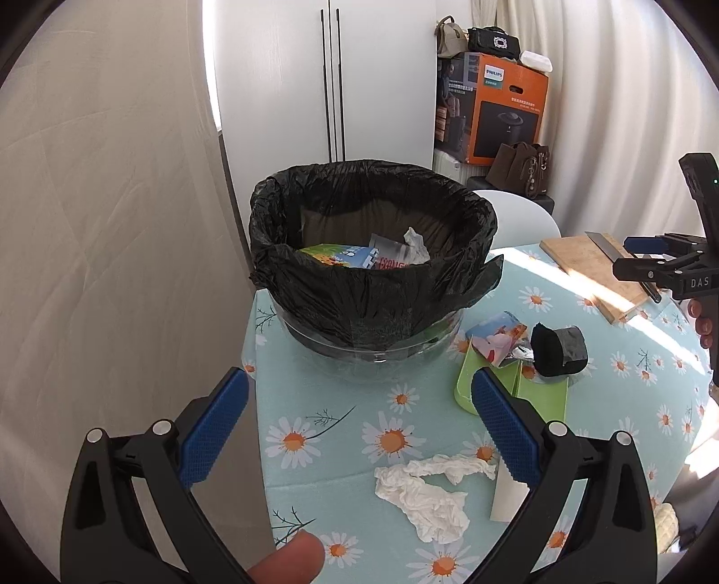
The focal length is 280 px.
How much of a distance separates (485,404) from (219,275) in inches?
33.89

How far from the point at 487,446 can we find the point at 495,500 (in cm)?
6.6

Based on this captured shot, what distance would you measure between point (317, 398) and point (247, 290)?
0.885 metres

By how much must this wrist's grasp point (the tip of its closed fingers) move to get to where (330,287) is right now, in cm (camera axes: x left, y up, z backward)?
(1.9, 3.8, -5.9)

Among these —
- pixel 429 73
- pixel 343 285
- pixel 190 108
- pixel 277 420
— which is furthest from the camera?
pixel 429 73

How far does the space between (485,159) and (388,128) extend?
0.471 metres

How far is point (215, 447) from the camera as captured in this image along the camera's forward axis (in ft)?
0.246

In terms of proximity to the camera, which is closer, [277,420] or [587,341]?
[277,420]

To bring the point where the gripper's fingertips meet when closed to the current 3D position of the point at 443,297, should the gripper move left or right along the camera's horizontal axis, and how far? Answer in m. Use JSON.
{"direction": "right", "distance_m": 0.063}

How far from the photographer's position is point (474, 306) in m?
0.399

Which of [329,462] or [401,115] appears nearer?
[329,462]

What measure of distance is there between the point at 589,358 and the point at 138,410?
687mm

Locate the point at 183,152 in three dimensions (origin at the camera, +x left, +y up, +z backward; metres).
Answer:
(0.472, 0.374, -0.564)

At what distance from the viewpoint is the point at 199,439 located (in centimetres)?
6.6

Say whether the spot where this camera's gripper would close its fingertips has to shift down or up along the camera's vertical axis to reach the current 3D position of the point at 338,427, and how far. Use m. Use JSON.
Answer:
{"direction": "down", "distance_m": 0.112}

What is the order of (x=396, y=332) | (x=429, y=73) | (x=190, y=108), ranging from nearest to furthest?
(x=396, y=332)
(x=190, y=108)
(x=429, y=73)

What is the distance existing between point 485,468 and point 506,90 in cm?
128.4

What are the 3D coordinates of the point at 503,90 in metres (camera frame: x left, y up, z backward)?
(-0.604, 0.843, -0.810)

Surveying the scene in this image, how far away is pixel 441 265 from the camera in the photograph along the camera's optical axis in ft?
0.605

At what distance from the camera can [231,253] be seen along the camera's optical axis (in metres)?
0.927

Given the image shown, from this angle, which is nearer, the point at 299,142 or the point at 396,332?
the point at 396,332

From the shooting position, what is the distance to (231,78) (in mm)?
794

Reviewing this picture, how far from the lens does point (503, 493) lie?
189mm

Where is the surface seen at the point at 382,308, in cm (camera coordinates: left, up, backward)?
(-1.7, -1.2, -19.9)

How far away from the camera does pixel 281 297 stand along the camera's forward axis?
0.672 ft

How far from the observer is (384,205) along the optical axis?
0.381m

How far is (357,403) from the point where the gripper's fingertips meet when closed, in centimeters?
18.8
